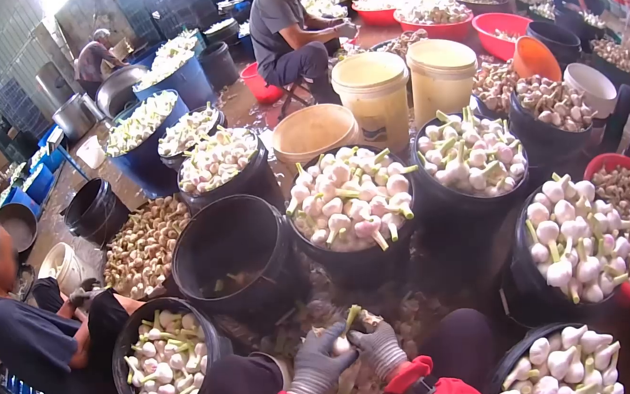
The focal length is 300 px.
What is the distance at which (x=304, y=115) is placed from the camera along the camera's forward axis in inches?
47.81

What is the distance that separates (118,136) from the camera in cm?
155.6

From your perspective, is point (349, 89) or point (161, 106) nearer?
point (349, 89)

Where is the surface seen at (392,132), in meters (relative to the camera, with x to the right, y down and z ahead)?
(0.350, -0.290, 1.280)

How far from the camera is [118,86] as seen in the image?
2.186 metres

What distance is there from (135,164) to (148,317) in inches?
43.96

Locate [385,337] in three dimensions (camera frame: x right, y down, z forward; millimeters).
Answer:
(119, 226, 434)

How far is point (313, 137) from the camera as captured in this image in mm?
1271

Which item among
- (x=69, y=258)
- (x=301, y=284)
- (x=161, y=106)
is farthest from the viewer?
(x=161, y=106)

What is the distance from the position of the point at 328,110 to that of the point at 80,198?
1550 millimetres

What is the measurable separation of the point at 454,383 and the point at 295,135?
1.072 metres

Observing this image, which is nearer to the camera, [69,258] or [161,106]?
[69,258]

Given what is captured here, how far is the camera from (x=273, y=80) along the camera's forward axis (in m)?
1.599

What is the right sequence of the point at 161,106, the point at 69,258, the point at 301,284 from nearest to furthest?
the point at 301,284
the point at 69,258
the point at 161,106

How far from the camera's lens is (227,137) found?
1.122 meters

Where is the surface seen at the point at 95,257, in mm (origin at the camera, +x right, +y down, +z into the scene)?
(-1548, 423, 1639)

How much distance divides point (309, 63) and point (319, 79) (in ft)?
0.324

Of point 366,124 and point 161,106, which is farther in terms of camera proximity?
point 161,106

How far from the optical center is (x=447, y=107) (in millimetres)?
1221

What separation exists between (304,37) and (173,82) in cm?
122.9

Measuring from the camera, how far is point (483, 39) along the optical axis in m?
1.706

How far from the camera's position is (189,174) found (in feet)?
3.392

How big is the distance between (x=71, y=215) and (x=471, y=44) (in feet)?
11.117
